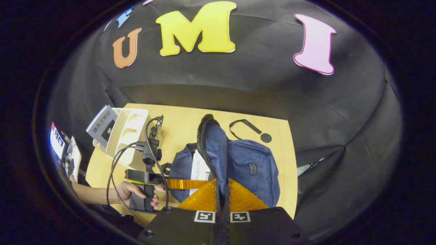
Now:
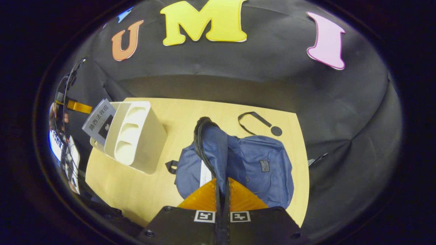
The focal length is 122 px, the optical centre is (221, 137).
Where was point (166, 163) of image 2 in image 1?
[161, 165]
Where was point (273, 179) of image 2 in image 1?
[260, 182]
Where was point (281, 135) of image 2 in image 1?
[271, 142]
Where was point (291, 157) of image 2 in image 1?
[279, 163]
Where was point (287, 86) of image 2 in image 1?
[276, 94]
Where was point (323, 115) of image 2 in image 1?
[314, 121]
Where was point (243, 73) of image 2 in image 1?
[233, 83]
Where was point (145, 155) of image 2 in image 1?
[143, 157]
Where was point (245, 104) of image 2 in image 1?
[237, 112]
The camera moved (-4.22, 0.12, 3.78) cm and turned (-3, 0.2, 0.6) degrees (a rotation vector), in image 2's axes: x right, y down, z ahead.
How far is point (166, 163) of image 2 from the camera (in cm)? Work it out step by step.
Same point in image 1: (161, 165)
Lens distortion: too large to triangulate
Depth ~ 43.5 cm
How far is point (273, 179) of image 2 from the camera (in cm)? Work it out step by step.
Same point in image 1: (260, 182)
Lens distortion: too large to triangulate
Depth ~ 36.1 cm
